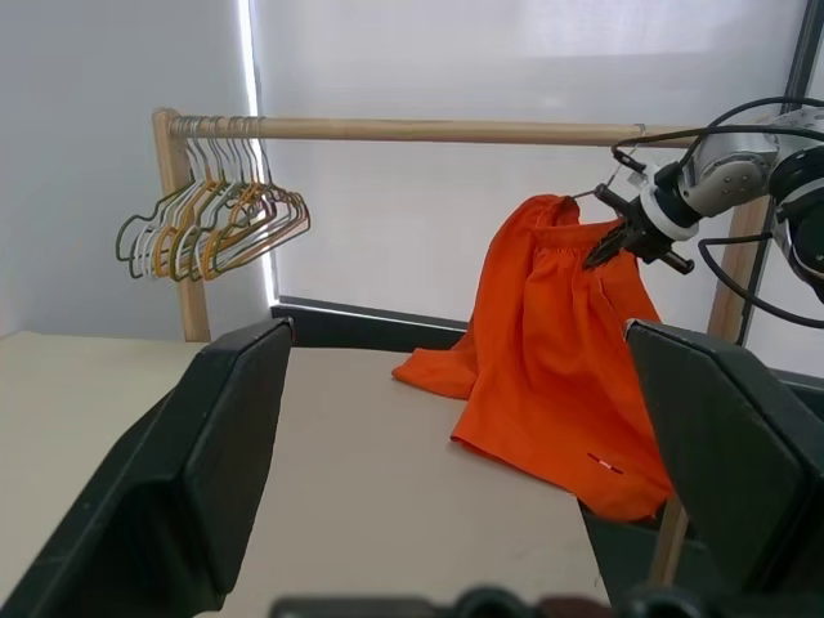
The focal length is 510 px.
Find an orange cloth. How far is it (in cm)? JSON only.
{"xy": [542, 367], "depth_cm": 59.1}
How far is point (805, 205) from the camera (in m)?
0.34
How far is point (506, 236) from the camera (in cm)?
67.1
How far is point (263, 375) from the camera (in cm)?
8.6
